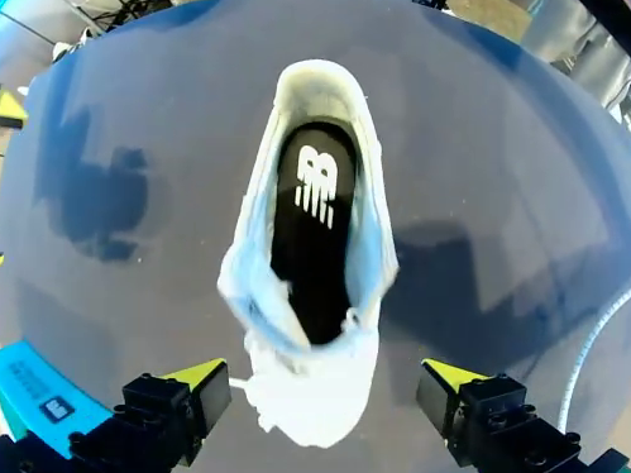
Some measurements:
Camera distance of the spot at pixel <177, 392>? I need it in mm. Digits only.
Answer:
65
Camera distance of the spot at pixel <448, 436>? I need it in mm. Digits only.
Answer:
64
What's the depth of the spot at pixel <367, 455> in this frame? I need it in mm. Digits only.
Answer:
221
